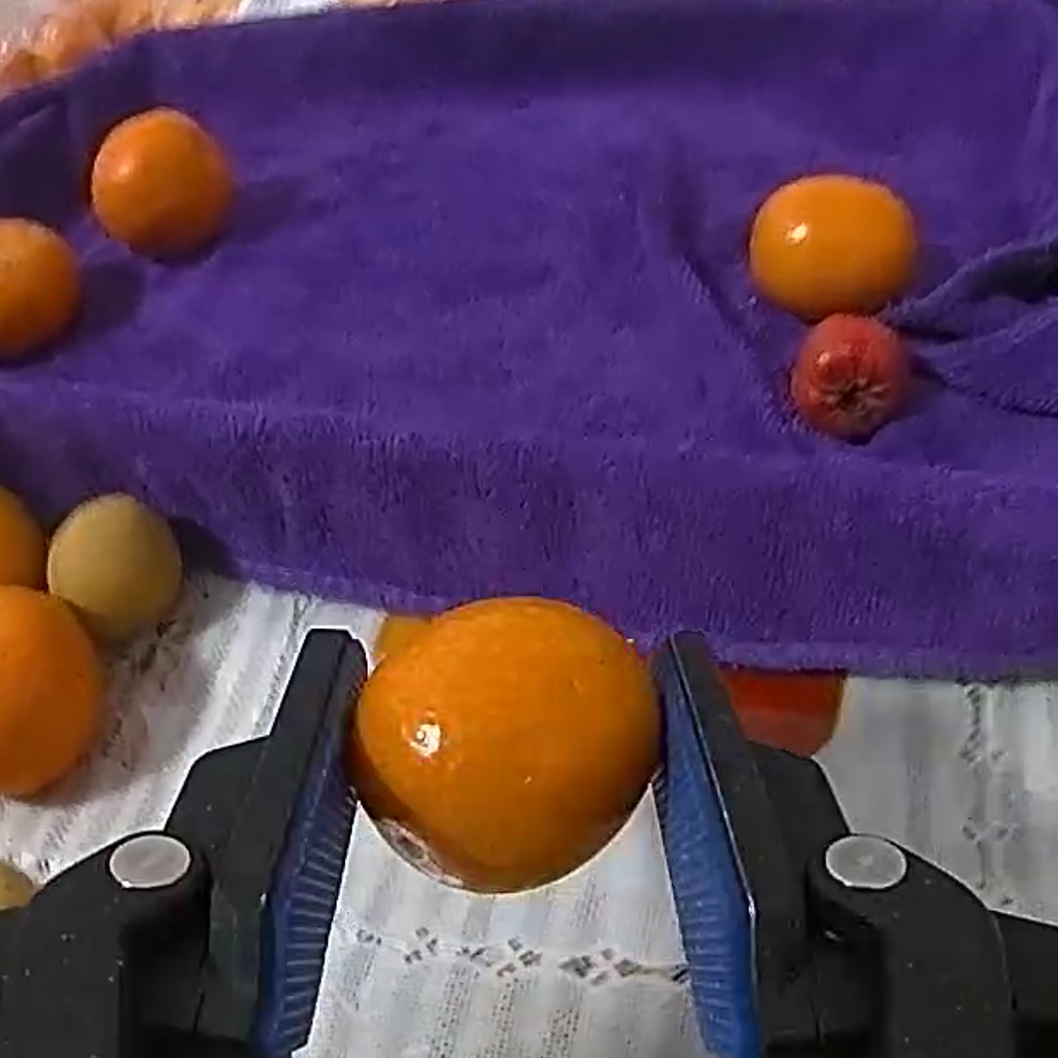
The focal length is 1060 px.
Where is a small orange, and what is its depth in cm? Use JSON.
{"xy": [157, 188], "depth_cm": 28.2}
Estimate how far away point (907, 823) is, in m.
0.142
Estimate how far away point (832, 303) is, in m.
0.215
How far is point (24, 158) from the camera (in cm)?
32.8
